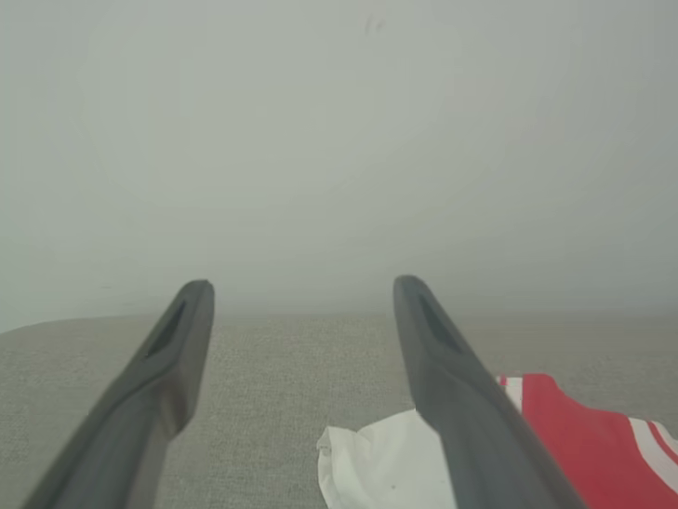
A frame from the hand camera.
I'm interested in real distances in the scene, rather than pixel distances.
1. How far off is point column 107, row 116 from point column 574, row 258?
595 mm
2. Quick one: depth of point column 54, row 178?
563 mm
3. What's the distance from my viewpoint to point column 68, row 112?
529 mm
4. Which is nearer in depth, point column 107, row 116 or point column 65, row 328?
Point column 65, row 328
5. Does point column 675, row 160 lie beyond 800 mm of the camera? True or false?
False
